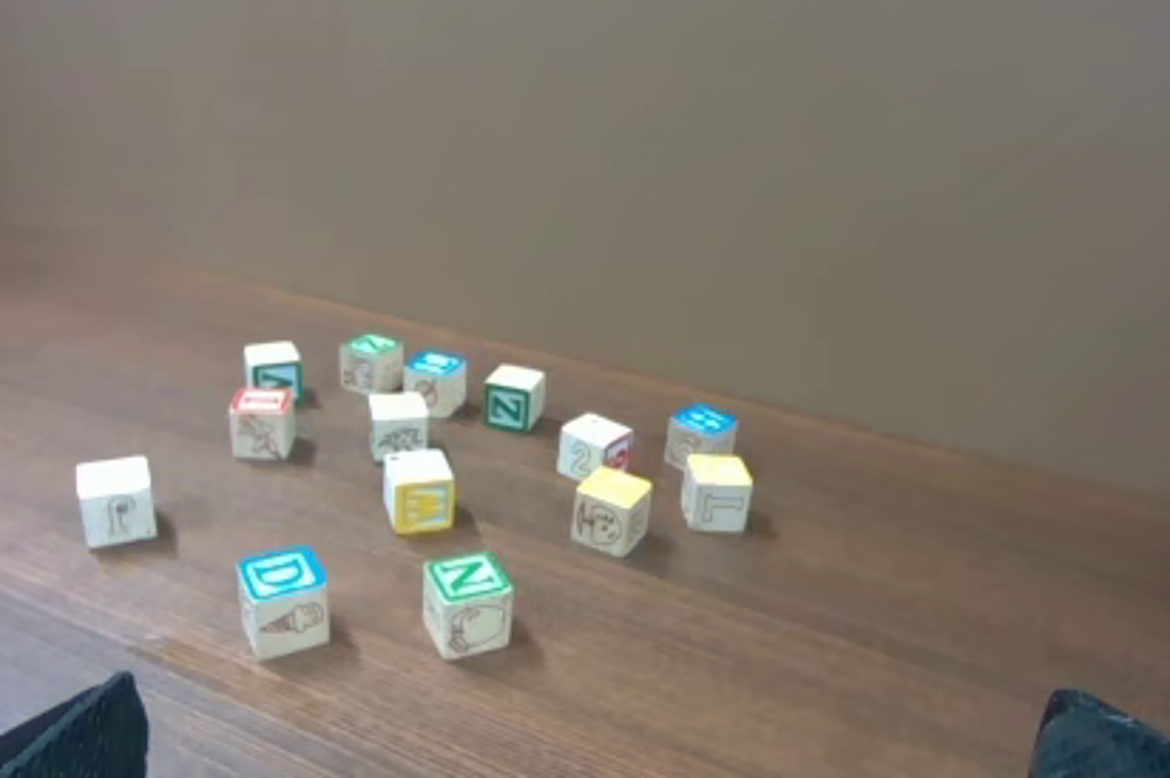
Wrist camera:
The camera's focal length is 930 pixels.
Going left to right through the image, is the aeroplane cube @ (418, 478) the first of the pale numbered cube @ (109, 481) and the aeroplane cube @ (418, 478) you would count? No
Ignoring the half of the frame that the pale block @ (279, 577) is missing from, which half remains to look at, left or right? Left
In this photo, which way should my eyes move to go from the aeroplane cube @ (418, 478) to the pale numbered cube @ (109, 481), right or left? Left
